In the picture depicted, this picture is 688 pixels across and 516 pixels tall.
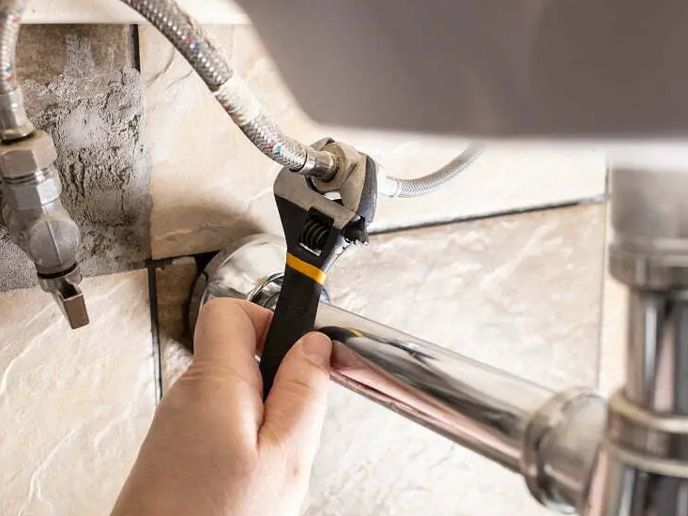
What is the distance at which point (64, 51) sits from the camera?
1.24 feet

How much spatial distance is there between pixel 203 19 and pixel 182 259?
0.43 ft

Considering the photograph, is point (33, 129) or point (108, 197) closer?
point (33, 129)

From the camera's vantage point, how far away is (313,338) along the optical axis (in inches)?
13.5

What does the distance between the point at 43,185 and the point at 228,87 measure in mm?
85

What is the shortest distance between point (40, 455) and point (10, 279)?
10cm

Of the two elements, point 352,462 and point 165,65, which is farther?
point 352,462

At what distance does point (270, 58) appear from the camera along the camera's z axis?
22 centimetres

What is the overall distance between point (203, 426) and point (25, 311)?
0.14m

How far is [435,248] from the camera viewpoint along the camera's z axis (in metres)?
0.53

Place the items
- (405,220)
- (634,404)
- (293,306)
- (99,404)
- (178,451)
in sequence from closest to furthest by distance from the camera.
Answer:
(634,404)
(178,451)
(293,306)
(99,404)
(405,220)

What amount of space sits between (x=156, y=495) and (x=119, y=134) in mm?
190

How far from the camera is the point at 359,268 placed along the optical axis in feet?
1.62

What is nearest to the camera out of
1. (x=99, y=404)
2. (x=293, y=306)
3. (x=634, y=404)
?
(x=634, y=404)

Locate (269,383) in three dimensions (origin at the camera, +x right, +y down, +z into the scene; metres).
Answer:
(-0.03, 0.06, 0.35)

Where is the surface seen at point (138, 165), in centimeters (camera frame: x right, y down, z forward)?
(-11, -5, 41)

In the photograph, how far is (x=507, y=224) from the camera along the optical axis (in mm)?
557

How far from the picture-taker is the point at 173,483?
0.30m

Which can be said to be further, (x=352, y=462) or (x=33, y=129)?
(x=352, y=462)

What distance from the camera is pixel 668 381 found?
20 cm

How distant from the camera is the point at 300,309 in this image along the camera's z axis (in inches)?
14.4

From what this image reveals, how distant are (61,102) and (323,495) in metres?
0.30

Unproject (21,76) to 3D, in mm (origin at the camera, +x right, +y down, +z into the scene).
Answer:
(-151, -85, 368)
